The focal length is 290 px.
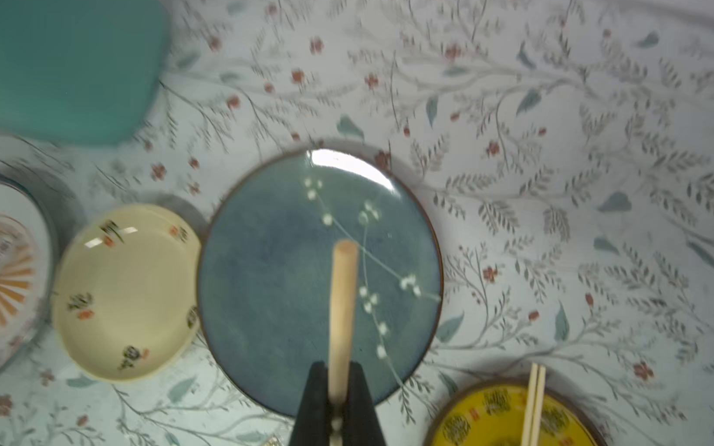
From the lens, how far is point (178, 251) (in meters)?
0.278

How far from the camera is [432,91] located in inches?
12.28

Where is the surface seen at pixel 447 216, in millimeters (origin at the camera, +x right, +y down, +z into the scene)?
(86, -7, 291)

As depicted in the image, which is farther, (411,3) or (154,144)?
(411,3)

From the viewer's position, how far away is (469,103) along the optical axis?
310mm

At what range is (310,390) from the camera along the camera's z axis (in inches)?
3.20

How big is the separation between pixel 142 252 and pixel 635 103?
513mm

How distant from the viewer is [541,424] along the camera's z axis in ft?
0.846

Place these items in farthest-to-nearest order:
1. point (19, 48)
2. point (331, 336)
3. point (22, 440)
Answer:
1. point (22, 440)
2. point (19, 48)
3. point (331, 336)

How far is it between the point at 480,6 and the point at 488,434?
39.6 cm

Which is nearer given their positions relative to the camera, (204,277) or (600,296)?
(204,277)

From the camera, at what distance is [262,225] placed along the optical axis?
0.901 feet

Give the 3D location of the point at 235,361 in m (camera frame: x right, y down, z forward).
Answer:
(-0.106, 0.111, 0.247)

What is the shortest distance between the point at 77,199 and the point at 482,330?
428 mm

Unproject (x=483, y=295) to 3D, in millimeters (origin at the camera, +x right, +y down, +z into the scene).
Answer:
(115, 62, 279)

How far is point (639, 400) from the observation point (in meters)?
0.266

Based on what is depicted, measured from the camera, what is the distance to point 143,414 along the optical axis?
0.854 feet

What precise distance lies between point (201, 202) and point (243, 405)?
186 millimetres

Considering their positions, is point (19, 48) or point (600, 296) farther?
point (600, 296)

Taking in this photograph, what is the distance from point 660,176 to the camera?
11.68 inches

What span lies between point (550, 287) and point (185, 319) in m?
0.339

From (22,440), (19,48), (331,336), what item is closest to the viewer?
(331,336)

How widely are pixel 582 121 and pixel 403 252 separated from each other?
0.724ft
